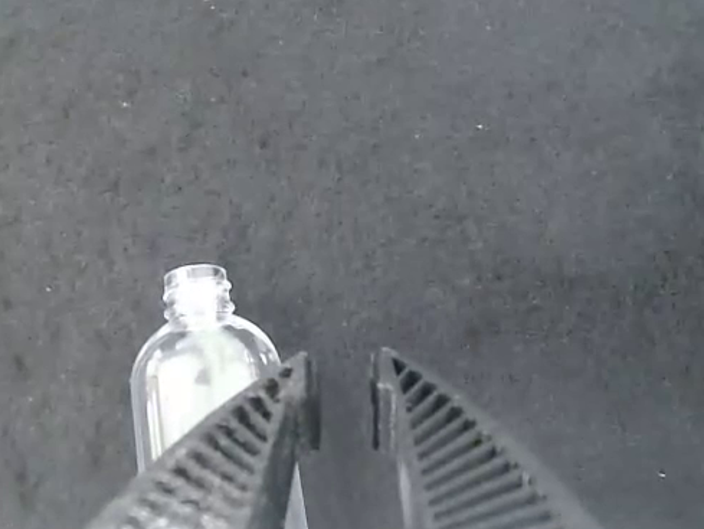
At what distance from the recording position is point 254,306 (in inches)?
8.39

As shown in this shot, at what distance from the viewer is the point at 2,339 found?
0.734 feet

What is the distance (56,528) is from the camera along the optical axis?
203 mm

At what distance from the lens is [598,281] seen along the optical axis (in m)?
0.198

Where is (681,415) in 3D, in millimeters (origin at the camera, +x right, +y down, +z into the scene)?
(95, 43, 184)

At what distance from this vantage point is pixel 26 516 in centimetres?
20.5

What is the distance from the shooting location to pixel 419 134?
0.221 metres

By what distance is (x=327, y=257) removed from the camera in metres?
0.214

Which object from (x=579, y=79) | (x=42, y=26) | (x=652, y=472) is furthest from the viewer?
(x=42, y=26)

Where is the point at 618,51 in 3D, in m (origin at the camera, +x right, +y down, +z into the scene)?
(0.088, -0.070, 0.217)

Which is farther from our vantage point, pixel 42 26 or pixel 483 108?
pixel 42 26

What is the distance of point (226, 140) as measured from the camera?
0.760 feet

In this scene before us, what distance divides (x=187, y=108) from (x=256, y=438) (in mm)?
159

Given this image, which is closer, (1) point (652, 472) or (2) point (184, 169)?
(1) point (652, 472)

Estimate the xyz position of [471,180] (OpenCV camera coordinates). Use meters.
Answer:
(0.039, -0.027, 0.213)

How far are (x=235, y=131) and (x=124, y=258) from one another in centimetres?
5.8

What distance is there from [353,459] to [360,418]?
12 mm

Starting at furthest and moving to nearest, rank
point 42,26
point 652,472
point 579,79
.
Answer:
point 42,26 → point 579,79 → point 652,472

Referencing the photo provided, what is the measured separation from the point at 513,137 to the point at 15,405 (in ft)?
0.610

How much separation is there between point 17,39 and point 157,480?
0.223 m

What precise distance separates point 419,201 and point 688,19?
0.107m

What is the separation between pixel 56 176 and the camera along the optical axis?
0.239 meters

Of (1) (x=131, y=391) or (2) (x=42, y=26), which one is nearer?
(1) (x=131, y=391)
